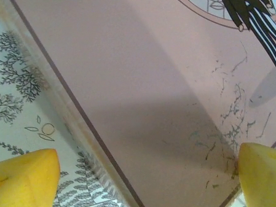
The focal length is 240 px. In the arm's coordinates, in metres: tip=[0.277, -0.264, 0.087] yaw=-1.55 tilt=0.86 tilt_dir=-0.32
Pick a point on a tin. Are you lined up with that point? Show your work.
Tin: pixel (129, 60)
Where the gripper would land if lowered straight down: (147, 159)
Error right in the image ≈ -0.011 m
Error up in the image ≈ 0.035 m
Image right, in the arm's axes = (cos(yaw), sin(yaw)) = (cos(-1.55), sin(-1.55)) = (0.021, -1.000)
Image up, in the arm's axes = (-sin(yaw), cos(yaw)) = (1.000, 0.021)
Move = error right × image right + error up × image up = -0.011 × (0.021, -1.000) + 0.035 × (1.000, 0.021) = (0.035, 0.012) m
Target = tip + move = (0.277, -0.264) + (0.035, 0.012) = (0.312, -0.252) m
Length of the move = √(0.035² + 0.012²) = 0.037 m
Lined up (within 0.02 m)? 0.037 ≥ 0.02, so no
